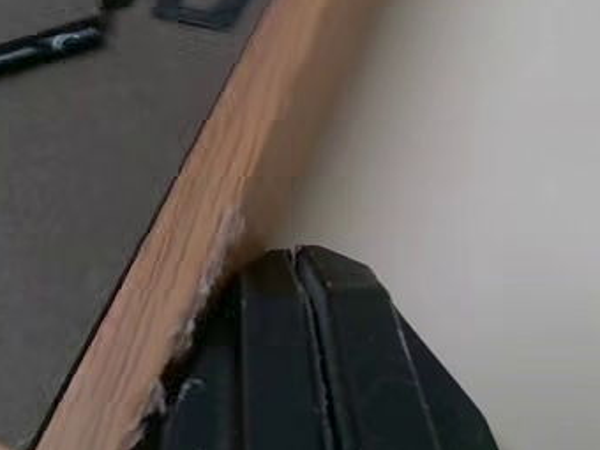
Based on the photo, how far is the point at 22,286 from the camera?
0.081m

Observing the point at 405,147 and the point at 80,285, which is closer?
the point at 80,285

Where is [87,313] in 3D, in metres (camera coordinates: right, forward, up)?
(-0.024, 0.077, -0.010)

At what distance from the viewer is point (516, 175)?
0.113 meters

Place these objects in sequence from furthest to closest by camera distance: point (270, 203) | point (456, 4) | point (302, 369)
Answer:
point (456, 4)
point (270, 203)
point (302, 369)

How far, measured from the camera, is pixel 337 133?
0.119m

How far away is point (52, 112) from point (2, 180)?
13 mm

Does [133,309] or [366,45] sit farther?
[366,45]

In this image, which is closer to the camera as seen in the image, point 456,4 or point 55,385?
point 55,385

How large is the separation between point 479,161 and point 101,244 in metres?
0.063

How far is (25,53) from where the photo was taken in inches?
3.98

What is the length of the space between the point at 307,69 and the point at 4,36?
1.87 inches

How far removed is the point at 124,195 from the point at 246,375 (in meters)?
0.033

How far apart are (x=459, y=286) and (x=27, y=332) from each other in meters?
0.060

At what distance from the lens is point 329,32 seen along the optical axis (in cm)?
10.4

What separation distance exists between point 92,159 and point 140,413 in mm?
36

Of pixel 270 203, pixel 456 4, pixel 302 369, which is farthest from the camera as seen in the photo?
pixel 456 4

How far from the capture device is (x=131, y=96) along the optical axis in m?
0.096

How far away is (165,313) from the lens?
7.5 centimetres

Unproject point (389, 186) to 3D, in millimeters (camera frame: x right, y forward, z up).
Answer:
(14, 113, 6)

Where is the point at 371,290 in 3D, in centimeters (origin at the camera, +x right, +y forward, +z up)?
(0.7, 7.4, -0.7)

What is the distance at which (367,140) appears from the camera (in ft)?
0.388

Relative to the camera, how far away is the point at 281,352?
6.7 cm
